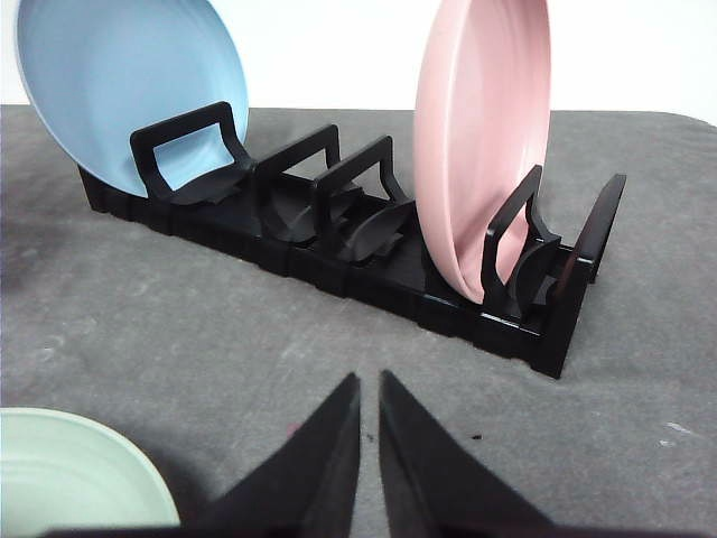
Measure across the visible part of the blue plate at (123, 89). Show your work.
Real span: about 18.9 cm
Opposite edges: (28, 98), (247, 98)
Span in the image = 247 - 28 = 219 px
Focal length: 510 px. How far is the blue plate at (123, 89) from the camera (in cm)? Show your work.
Depth = focal length * real span / span in the image = 510 * 18.9 / 219 = 44.0 cm
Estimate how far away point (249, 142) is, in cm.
58.1
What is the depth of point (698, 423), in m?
0.26
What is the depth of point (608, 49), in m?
0.65
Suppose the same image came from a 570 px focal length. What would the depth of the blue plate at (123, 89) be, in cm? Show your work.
Depth = focal length * real span / span in the image = 570 * 18.9 / 219 = 49.2 cm
